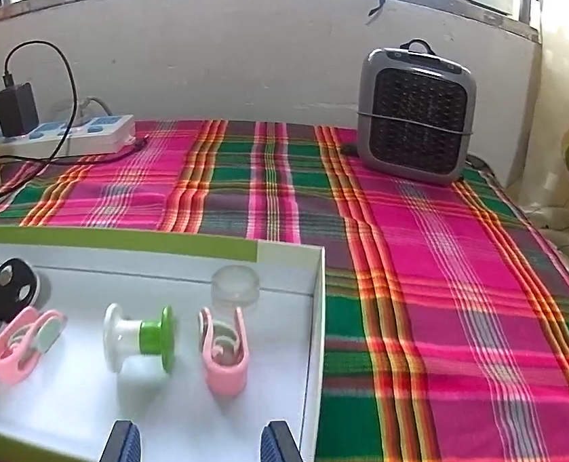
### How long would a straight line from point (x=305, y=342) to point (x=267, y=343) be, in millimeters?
21 mm

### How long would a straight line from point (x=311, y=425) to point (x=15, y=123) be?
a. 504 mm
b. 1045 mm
a

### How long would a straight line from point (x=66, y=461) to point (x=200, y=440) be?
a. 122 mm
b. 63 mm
b

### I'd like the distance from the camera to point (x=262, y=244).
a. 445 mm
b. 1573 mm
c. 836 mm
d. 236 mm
d

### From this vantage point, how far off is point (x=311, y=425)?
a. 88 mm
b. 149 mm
b

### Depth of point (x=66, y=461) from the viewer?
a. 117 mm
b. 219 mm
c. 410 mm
a

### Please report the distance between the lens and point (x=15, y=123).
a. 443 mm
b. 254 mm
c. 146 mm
a

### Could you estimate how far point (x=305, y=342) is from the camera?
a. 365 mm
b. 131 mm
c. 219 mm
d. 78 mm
c

